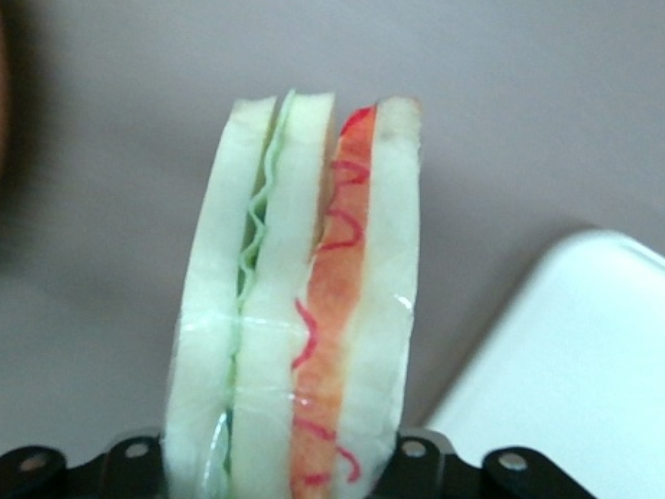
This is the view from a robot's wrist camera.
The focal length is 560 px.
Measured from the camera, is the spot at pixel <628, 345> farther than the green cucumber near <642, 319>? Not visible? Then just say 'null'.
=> null
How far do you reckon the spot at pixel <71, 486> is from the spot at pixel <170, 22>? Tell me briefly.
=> Estimated: 22.2 centimeters.
